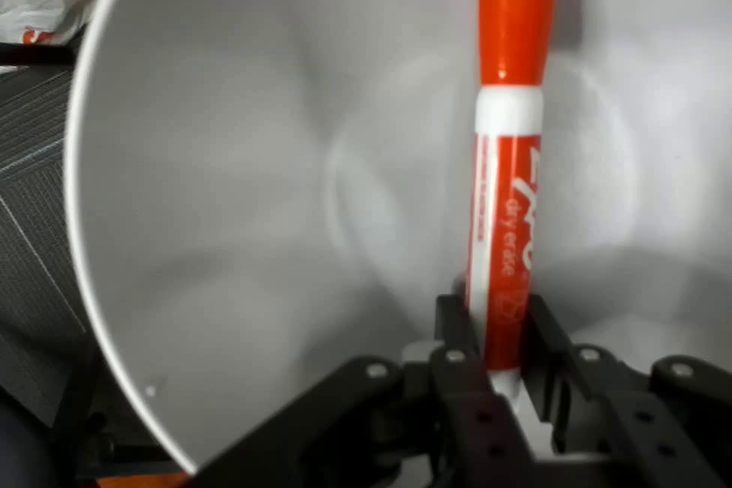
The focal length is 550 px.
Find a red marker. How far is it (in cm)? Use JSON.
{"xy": [508, 187], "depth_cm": 14.0}
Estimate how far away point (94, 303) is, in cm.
11.3
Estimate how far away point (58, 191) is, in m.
0.933
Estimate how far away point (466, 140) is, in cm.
15.9
